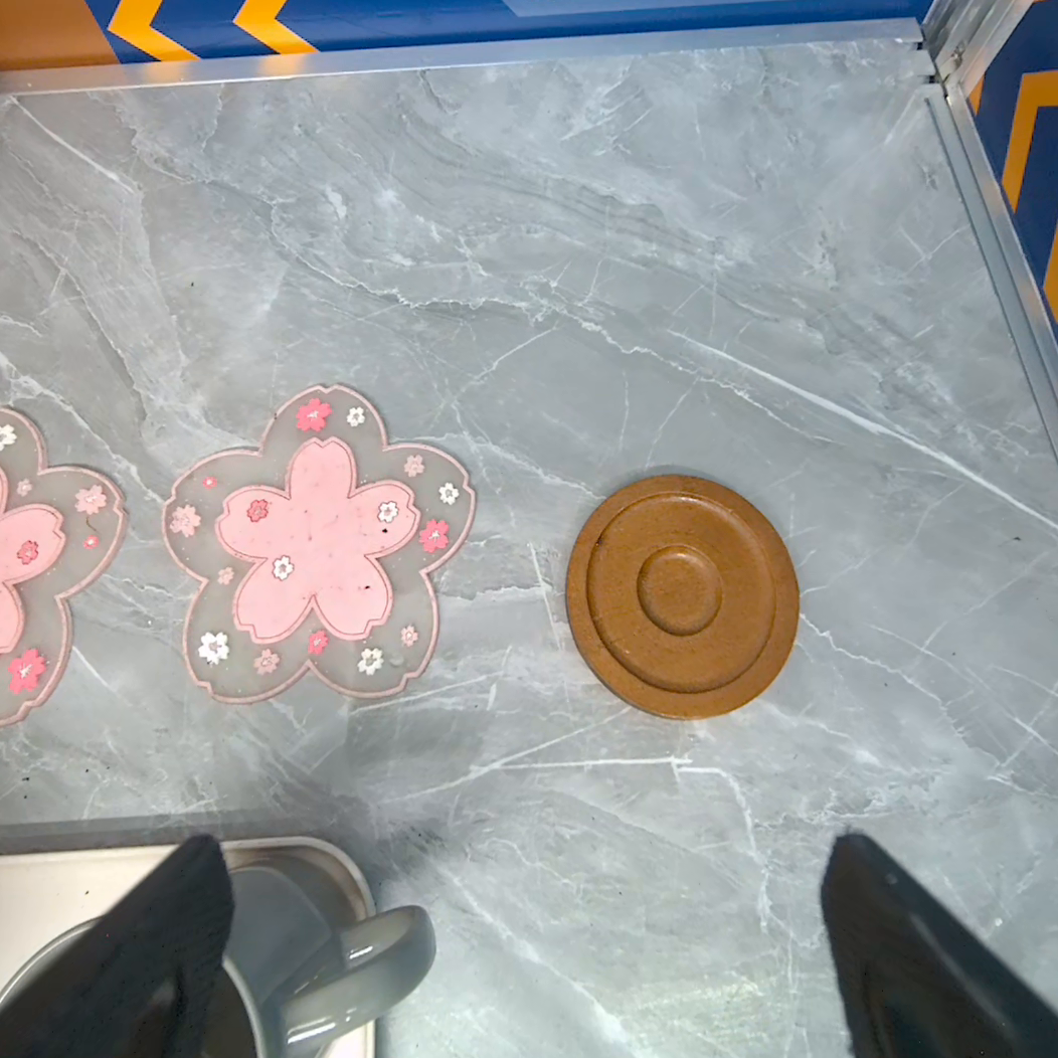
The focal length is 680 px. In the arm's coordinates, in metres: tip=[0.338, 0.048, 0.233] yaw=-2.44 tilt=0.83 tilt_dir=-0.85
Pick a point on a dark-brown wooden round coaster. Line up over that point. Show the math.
Dark-brown wooden round coaster: at (681, 594)
Where the gripper would land: (526, 794)
Error right in the image ≈ 0.075 m
Error up in the image ≈ 0.082 m
Image right, in the arm's axes = (cos(yaw), sin(yaw)) = (cos(-2.44), sin(-2.44)) = (-0.764, -0.645)
Image up, in the arm's axes = (-sin(yaw), cos(yaw)) = (0.645, -0.764)
Move = error right × image right + error up × image up = 0.075 × (-0.764, -0.645) + 0.082 × (0.645, -0.764) = (-0.004, -0.111) m
New position = tip + move = (0.338, 0.048) + (-0.004, -0.111) = (0.334, -0.063) m
Length of the move = √((-0.004)² + (-0.111)²) = 0.111 m
Lined up to begin with (within 0.02 m)? 0.111 ≥ 0.02, so no
